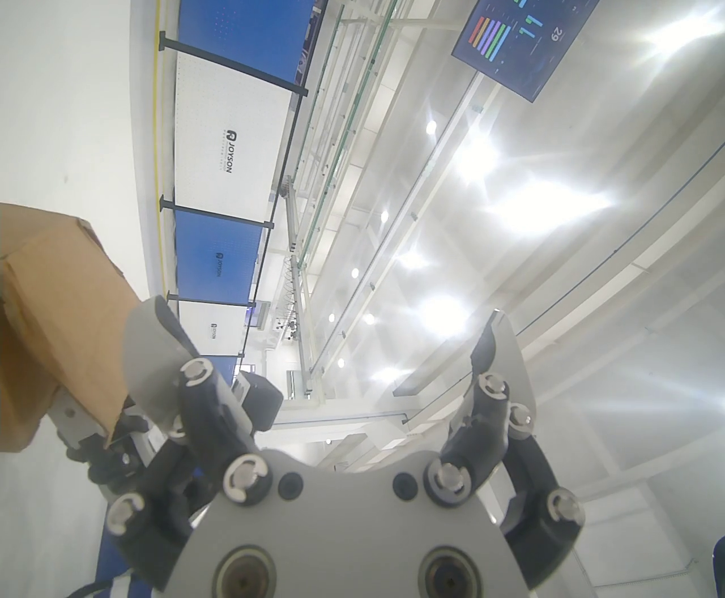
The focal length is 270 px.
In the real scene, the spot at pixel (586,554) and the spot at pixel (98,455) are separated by 627.0 cm, point to point.
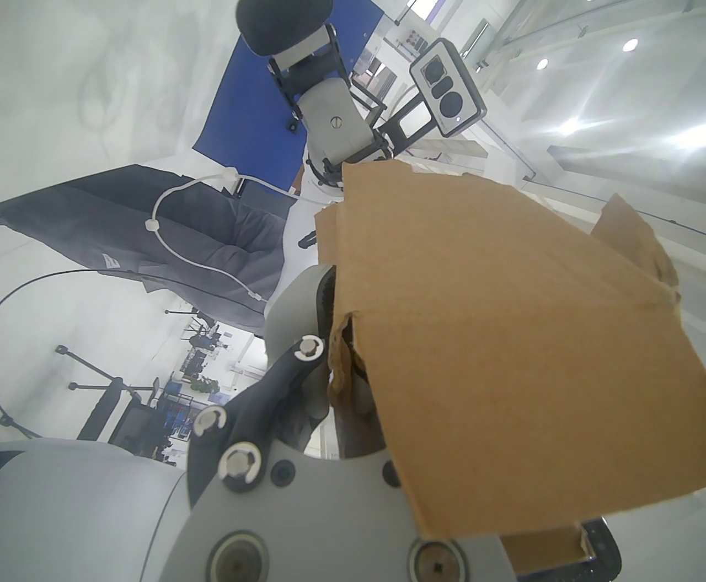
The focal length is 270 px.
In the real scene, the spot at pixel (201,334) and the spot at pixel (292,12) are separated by 508.9 cm, point to point.
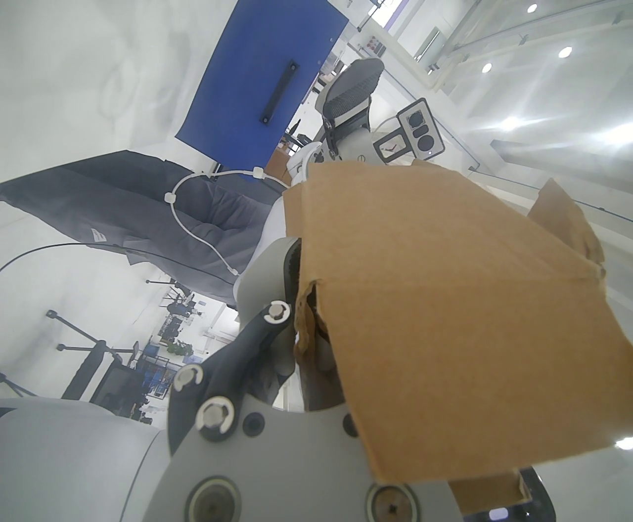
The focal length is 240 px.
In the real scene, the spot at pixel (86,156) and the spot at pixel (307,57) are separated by 46.8 cm, point to point.
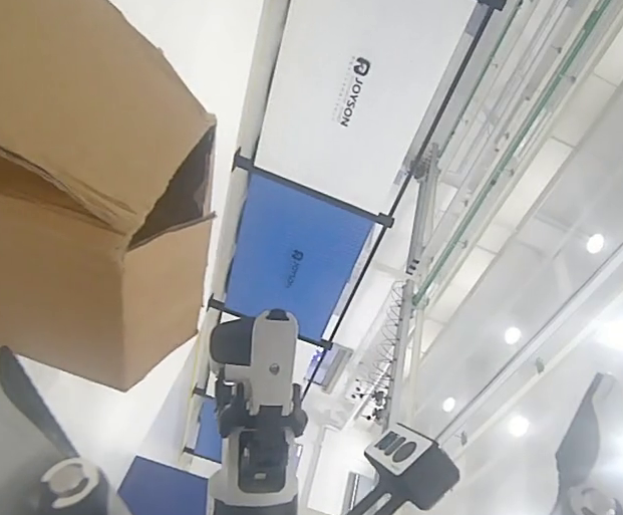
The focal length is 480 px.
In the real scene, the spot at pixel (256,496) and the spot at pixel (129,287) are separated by 15.2 cm, point to point.
